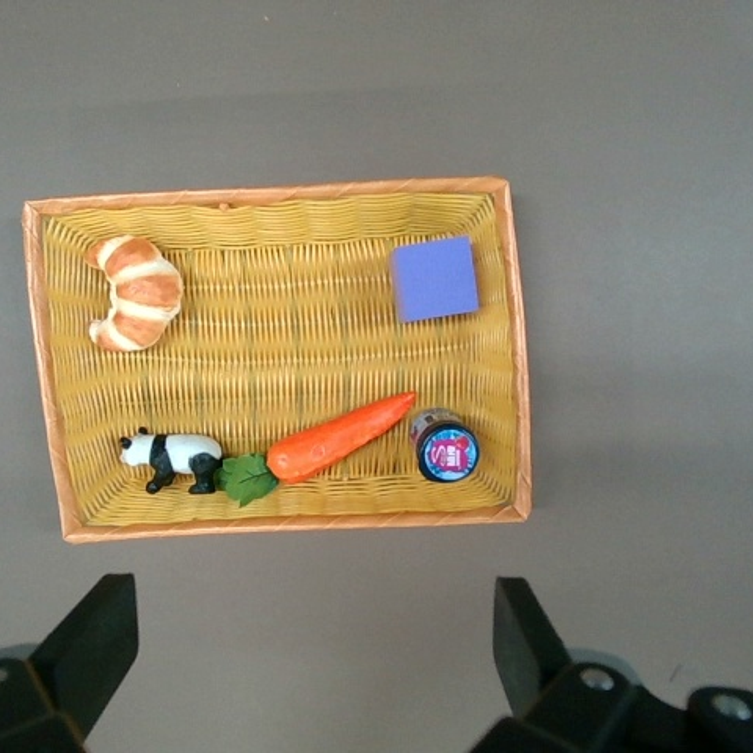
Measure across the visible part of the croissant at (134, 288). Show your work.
Physical size ≈ 9.4 cm
Opposite edges: (132, 237), (138, 349)
Size in the image = √((138 − 132)² + (349 − 237)²) = 112 px
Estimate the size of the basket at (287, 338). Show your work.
Physical size ≈ 39.3 cm
Opposite edges: (40, 371), (524, 347)
Size in the image = √((524 − 40)² + (371 − 347)²) = 485 px
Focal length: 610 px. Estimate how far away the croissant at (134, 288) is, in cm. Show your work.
Depth = focal length × physical size ÷ size in the image = 610 × 9.4 ÷ 112 = 51.2 cm
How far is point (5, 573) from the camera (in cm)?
57.0
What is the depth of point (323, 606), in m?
0.575
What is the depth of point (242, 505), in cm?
52.0
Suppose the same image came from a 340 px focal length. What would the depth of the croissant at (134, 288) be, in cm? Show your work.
Depth = focal length × physical size ÷ size in the image = 340 × 9.4 ÷ 112 = 28.5 cm
